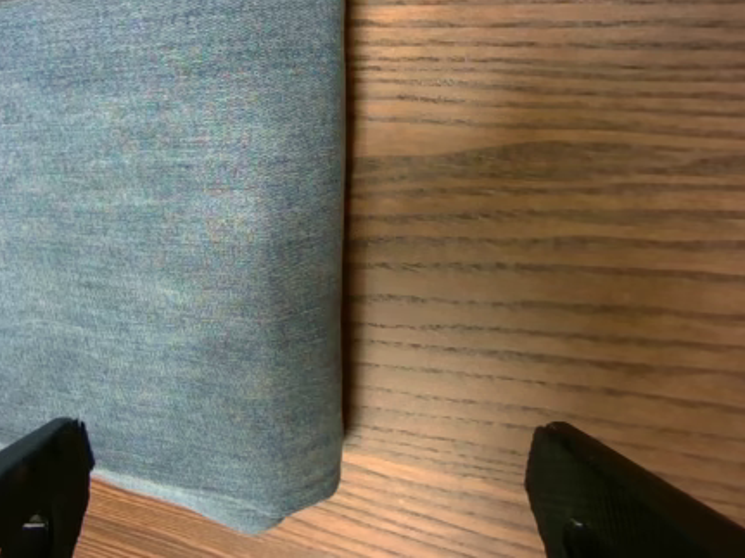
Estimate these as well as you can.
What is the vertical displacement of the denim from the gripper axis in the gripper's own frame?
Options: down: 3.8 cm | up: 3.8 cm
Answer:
up: 3.8 cm
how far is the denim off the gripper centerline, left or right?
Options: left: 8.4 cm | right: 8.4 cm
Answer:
left: 8.4 cm
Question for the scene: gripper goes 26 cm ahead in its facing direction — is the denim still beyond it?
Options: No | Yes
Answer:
No
